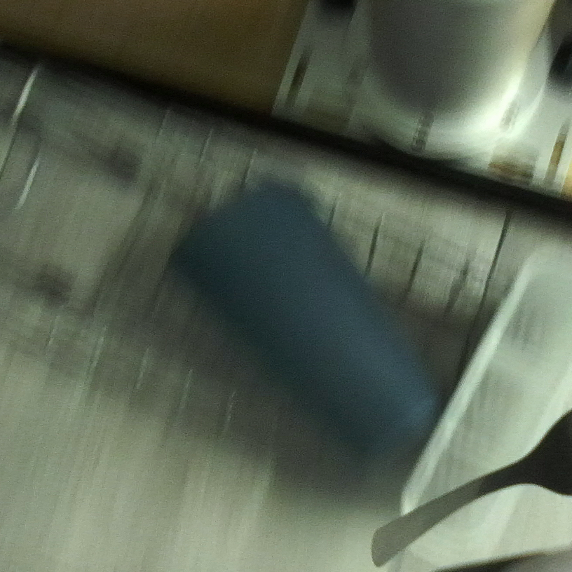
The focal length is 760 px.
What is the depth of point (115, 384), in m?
0.45
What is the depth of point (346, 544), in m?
0.45
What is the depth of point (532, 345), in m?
0.46
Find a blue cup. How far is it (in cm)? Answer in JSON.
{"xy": [315, 329], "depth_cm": 35.1}
